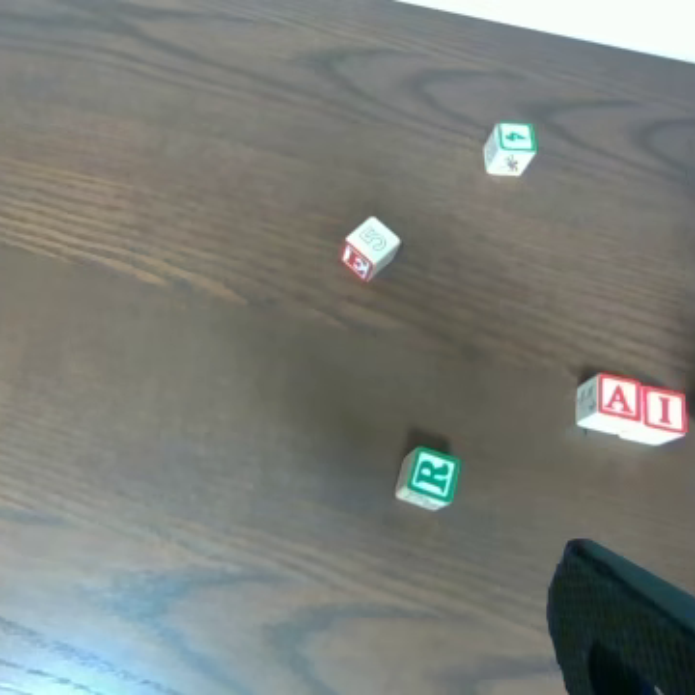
- the green-lettered block located at (431, 470) real width: 35 mm
